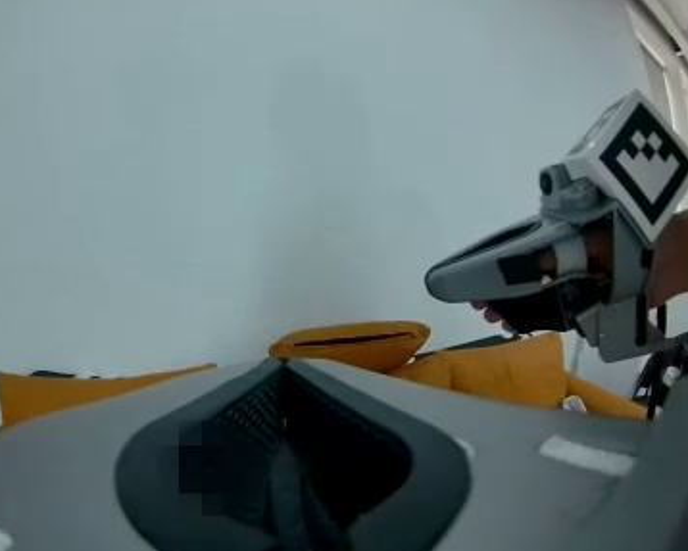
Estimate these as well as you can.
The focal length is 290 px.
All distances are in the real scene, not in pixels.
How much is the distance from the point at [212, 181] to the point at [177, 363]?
About 19.3 in apart.
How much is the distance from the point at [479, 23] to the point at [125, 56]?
About 49.6 in apart.
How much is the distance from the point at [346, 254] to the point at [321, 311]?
About 6.8 in apart.
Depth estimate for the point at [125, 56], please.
Approximately 19.2 in.
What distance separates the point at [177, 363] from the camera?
Roughly 27.0 in from the viewpoint.
